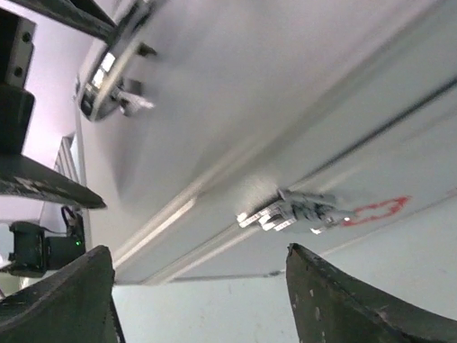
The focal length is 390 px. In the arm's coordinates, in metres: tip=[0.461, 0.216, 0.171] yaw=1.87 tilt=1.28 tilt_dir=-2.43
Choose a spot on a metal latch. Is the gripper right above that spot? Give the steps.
Metal latch: pixel (301, 210)
Spot straight below the gripper: (400, 262)
Error right in the picture ≈ 0.021 m (measured parallel to the ground, though from here the point appears left of the landing spot)
Error up in the picture ≈ 0.017 m
Picture right, in the arm's axes = (cos(yaw), sin(yaw)) = (cos(1.87), sin(1.87)) = (-0.295, 0.956)
Picture up, in the arm's axes = (-sin(yaw), cos(yaw)) = (-0.956, -0.295)
Move = error right · picture right + error up · picture up = 0.021 · (-0.295, 0.956) + 0.017 · (-0.956, -0.295) = (-0.022, 0.015) m
Target = tip + move = (0.461, 0.216) + (-0.022, 0.015) = (0.439, 0.231) m
Length of the move = √((-0.022)² + 0.015²) = 0.027 m
Lined up (within 0.02 m)? 0.027 ≥ 0.02, so no
